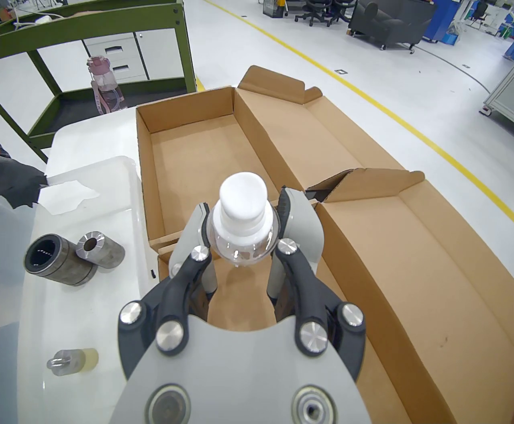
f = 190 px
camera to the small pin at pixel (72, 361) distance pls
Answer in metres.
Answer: Roughly 0.182 metres.
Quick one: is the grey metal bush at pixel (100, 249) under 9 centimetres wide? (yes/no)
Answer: Yes
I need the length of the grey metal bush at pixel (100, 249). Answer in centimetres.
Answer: I'd say 6.1 centimetres.
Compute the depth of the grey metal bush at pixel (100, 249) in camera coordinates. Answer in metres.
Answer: Roughly 0.240 metres.
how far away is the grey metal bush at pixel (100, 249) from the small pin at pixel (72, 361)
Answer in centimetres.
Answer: roughly 12.4 centimetres
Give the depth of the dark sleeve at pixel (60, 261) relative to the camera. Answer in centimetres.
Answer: It's roughly 21.7 centimetres from the lens.
